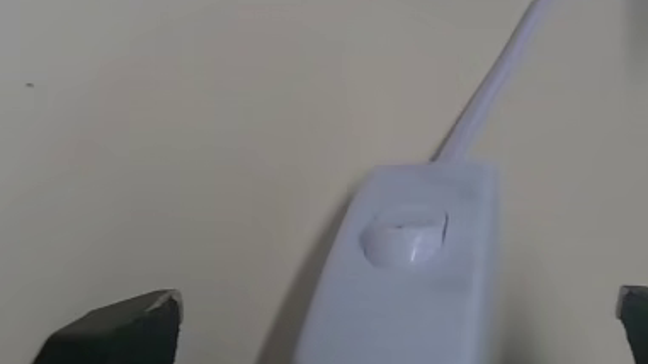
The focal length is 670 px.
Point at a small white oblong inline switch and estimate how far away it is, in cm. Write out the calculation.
Location: (405, 237)
Endpoints: (361, 237), (444, 237)
Size in the image = 444 − 361 = 83 px
Actual size ≈ 1.3 cm
Depth = focal length × actual size ÷ size in the image = 670 × 1.3 ÷ 83 = 10.5 cm
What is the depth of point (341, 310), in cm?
9.9
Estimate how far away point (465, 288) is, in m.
0.101
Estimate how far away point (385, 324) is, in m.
0.097
